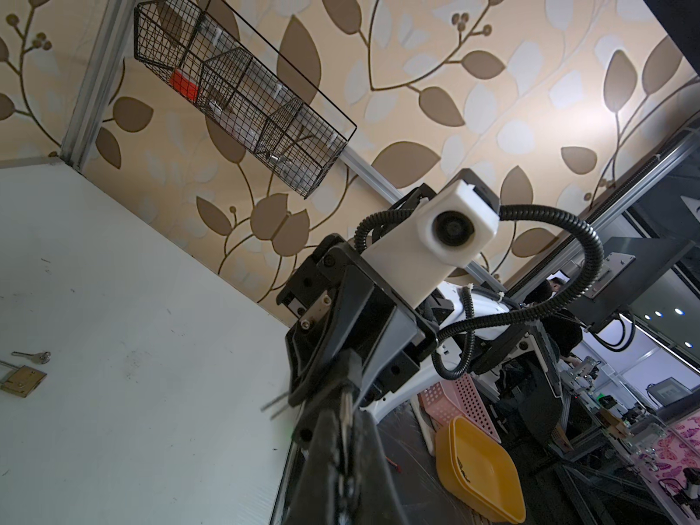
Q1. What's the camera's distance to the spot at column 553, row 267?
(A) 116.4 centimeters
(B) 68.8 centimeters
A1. (B) 68.8 centimeters

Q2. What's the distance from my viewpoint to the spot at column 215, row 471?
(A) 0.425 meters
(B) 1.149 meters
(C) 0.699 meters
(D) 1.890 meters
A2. (A) 0.425 meters

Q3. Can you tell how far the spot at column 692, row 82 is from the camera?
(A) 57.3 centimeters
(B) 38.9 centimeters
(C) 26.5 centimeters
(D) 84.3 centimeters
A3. (A) 57.3 centimeters

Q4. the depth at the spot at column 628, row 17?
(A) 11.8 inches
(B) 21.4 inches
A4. (B) 21.4 inches

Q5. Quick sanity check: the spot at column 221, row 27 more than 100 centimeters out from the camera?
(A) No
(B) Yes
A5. (A) No

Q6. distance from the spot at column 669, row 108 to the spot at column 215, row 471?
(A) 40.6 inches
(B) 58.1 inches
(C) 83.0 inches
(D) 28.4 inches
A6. (A) 40.6 inches

